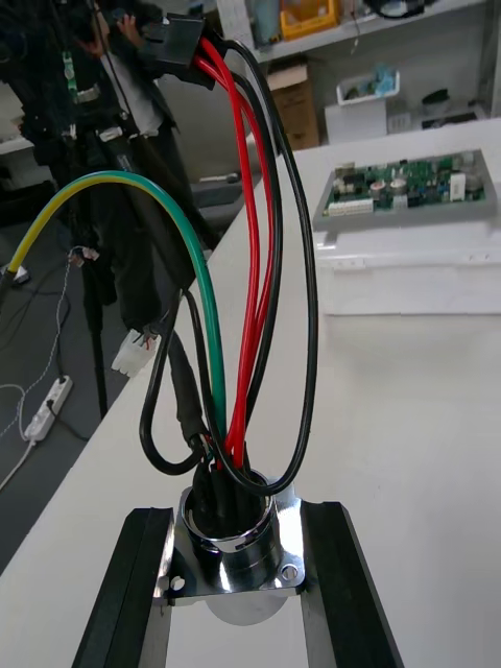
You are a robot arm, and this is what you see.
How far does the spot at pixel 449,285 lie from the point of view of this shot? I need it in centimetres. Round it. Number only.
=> 49
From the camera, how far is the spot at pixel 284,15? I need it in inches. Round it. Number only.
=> 98
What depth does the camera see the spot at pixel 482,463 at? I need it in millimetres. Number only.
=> 371
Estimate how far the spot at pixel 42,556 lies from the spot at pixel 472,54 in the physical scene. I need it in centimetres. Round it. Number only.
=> 330
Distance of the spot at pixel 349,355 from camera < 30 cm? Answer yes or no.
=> No.
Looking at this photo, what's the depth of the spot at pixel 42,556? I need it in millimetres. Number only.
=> 414
